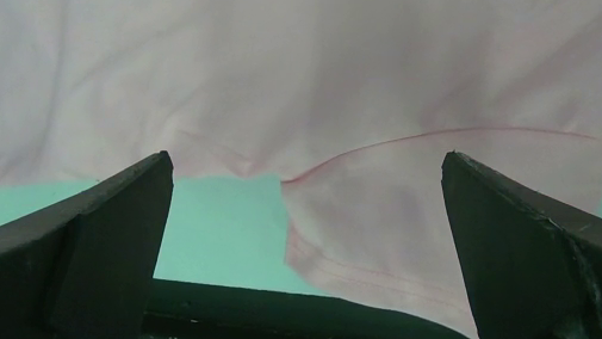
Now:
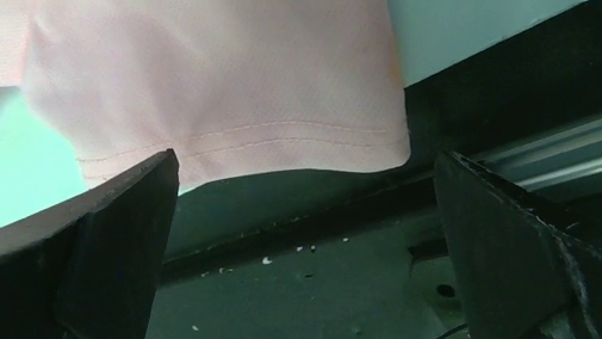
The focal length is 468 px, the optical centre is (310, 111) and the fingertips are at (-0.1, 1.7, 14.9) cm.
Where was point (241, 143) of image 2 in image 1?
[430, 298]
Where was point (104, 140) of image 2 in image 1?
[352, 255]
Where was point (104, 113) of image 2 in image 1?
[360, 238]
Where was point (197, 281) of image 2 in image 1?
out of view
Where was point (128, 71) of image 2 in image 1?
[387, 219]
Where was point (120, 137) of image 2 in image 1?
[365, 260]
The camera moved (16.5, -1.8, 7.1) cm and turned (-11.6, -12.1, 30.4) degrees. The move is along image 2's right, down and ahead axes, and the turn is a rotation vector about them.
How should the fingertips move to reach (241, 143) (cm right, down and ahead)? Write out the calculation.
Match in image 1: (430, 298)
Lens distortion: small
Without the rotation = (430, 298) rotated by (11.6, 12.1, -30.4) degrees = (591, 96)
Parallax in x = 591 − 241 = 350 px
Pixels from centre = 591 − 310 = 281 px
Depth = (focal length × move right − pixels from centre × move ahead) ÷ parallax = (468 × 16.5 − 281 × 7.1) ÷ 350 = (7722 − 1995.1) ÷ 350 = 5726.9 ÷ 350 = 16.4 cm
Right of the camera = (x − centre x) × depth ÷ focal length = (241 − 310) × 16.4 ÷ 468 = -2.4 cm
Down from the camera = (y − centre y) × depth ÷ focal length = (143 − 111) × 16.4 ÷ 468 = 1.1 cm
From the fingertips = (right, down, depth) − fingertips = (-2.4, 1.1, 16.4) − (-0.1, 1.7, 14.9) = (-2.3, -0.6, 1.5) cm
Would closing now pinch that exact spot? maybe
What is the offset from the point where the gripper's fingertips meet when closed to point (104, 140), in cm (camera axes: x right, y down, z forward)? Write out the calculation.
Match in image 1: (352, 255)
Lens distortion: small
Without the rotation = (352, 255) rotated by (11.6, 12.1, -30.4) degrees = (493, 98)
Parallax in x = 493 − 104 = 389 px
Pixels from centre = 493 − 310 = 183 px
Depth = (focal length × move right − pixels from centre × move ahead) ÷ parallax = (468 × 16.5 − 183 × 7.1) ÷ 389 = (7722 − 1299.3) ÷ 389 = 6422.7 ÷ 389 = 16.5 cm
Right of the camera = (x − centre x) × depth ÷ focal length = (104 − 310) × 16.5 ÷ 468 = -7.3 cm
Down from the camera = (y − centre y) × depth ÷ focal length = (140 − 111) × 16.5 ÷ 468 = 1.0 cm
From the fingertips = (right, down, depth) − fingertips = (-7.3, 1.0, 16.5) − (-0.1, 1.7, 14.9) = (-7.2, -0.7, 1.6) cm
Would closing now pinch that exact spot? no
